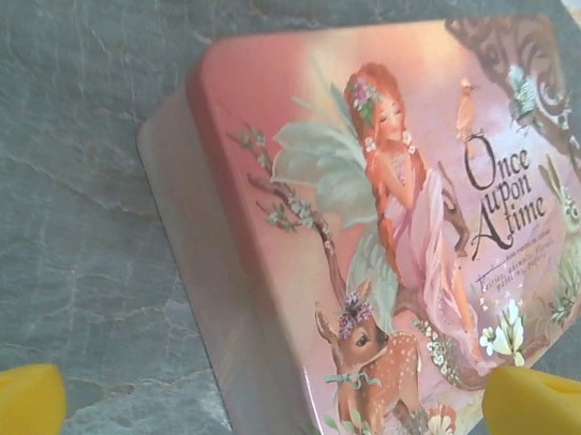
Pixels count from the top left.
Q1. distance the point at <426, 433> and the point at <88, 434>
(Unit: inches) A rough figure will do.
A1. about 6 inches

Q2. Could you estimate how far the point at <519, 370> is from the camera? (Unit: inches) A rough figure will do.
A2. about 3 inches

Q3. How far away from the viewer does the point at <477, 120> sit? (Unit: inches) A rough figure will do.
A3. about 8 inches

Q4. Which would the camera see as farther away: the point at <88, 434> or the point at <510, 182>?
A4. the point at <510, 182>

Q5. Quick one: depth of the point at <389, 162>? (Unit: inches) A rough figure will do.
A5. about 7 inches

